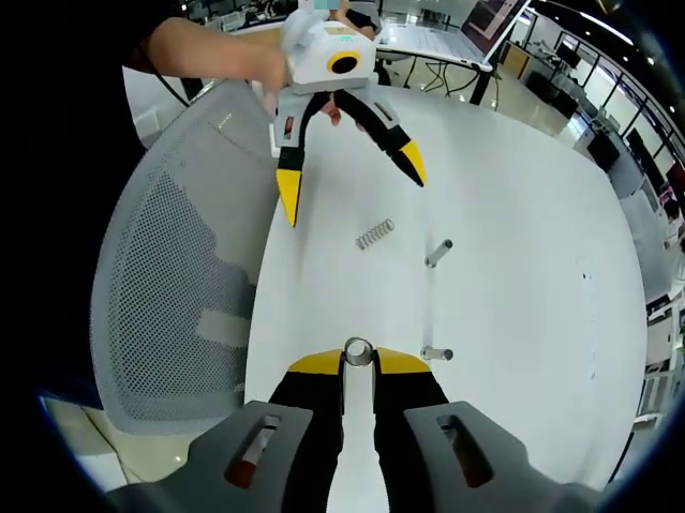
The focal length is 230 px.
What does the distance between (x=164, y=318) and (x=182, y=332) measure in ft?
0.091

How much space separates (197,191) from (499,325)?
1.351ft

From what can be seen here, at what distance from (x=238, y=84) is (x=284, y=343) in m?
0.355

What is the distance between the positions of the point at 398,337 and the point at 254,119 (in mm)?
361

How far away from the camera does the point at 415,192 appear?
318mm

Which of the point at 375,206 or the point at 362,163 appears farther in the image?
the point at 362,163

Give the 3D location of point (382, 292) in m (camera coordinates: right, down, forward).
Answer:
(0.046, 0.043, 0.260)

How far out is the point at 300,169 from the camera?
6.90 inches

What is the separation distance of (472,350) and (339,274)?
192mm

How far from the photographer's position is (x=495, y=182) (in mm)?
332

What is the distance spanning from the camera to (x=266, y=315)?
0.251 meters

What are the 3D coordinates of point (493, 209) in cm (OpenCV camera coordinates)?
(24.7, -7.7, 30.8)

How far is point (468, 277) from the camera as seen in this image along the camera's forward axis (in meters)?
0.265

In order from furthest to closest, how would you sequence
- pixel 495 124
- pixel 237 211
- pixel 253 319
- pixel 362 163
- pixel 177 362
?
pixel 495 124 > pixel 362 163 > pixel 237 211 > pixel 253 319 > pixel 177 362

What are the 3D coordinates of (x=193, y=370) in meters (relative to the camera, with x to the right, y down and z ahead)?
(-0.168, 0.127, 0.190)

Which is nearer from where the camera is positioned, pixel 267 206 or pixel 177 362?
pixel 177 362

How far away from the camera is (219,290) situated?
0.815ft

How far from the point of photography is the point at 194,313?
214mm

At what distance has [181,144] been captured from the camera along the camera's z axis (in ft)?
0.616

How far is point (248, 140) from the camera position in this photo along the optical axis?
28.1 cm

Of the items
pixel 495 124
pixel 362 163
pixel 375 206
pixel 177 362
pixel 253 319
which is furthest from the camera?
pixel 495 124

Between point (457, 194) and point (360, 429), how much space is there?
0.355 m
